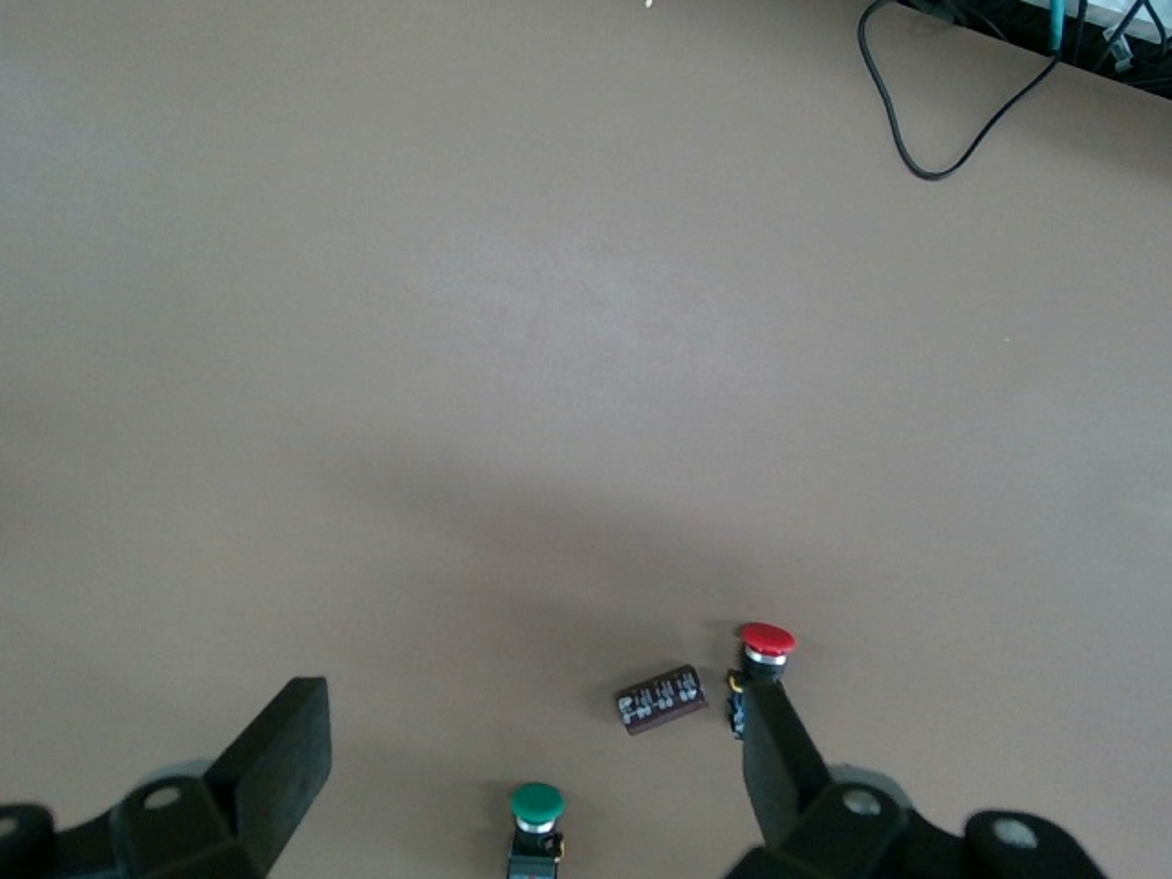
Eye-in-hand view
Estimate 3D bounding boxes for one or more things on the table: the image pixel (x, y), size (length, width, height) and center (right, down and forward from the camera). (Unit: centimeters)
1. green push button switch: [535, 804]; [3.4, 1.7, 3.4]; [-3.5, 26.6, 51.6] cm

